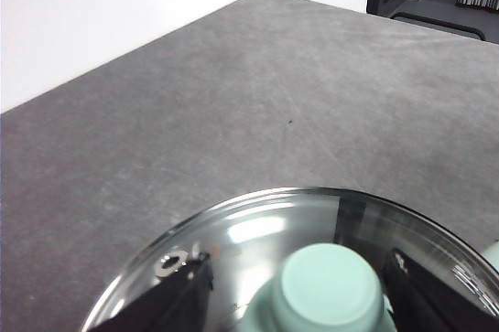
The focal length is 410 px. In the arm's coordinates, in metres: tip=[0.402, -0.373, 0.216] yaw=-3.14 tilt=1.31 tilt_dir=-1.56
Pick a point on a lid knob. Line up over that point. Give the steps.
Lid knob: pixel (330, 287)
Where the gripper would land: (302, 263)
Error right in the image ≈ 0.007 m
Error up in the image ≈ -0.013 m
Image right, in the arm's axes = (cos(yaw), sin(yaw)) = (cos(-3.14), sin(-3.14)) = (-1.000, -0.002)
Image up, in the arm's axes = (-sin(yaw), cos(yaw)) = (0.002, -1.000)
Move = error right · image right + error up · image up = 0.007 · (-1.000, -0.002) + (-0.013) · (0.002, -1.000) = (-0.007, 0.013) m
Target = tip + move = (0.402, -0.373) + (-0.007, 0.013) = (0.395, -0.360) m
Distance to move = √((-0.007)² + 0.013²) = 0.015 m
Lined up to begin with (within 0.02 m)? 0.015 < 0.02, so yes
